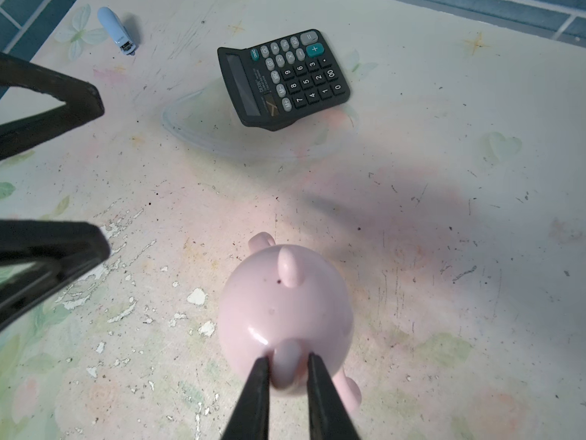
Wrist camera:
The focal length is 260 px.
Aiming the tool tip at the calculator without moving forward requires 0 millimeters to the right and 94 millimeters up.
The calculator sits 327 millimeters from the camera.
